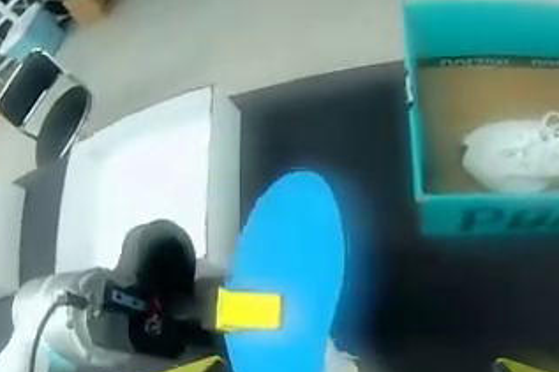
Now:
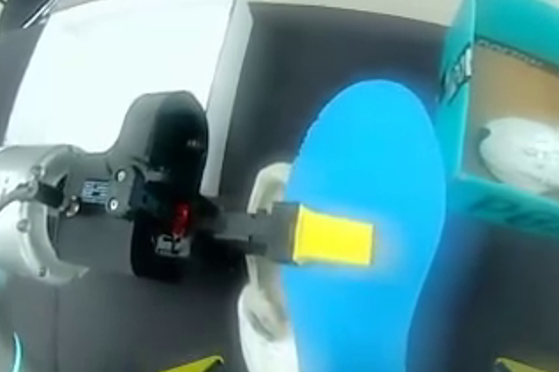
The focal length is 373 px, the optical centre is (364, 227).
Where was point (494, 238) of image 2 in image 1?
[507, 249]
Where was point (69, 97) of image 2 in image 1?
[104, 213]
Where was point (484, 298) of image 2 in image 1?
[508, 311]
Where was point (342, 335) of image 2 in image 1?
[274, 361]
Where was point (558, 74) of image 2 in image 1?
[529, 66]
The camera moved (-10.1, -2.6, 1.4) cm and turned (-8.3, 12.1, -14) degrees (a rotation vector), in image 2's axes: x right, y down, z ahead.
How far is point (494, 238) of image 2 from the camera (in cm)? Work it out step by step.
Match in image 1: (507, 249)
Lens distortion: too large to triangulate
Estimated depth ≈ 50.8 cm
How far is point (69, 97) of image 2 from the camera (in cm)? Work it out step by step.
Match in image 1: (104, 213)
Lens distortion: too large to triangulate
Estimated depth ≈ 47.4 cm
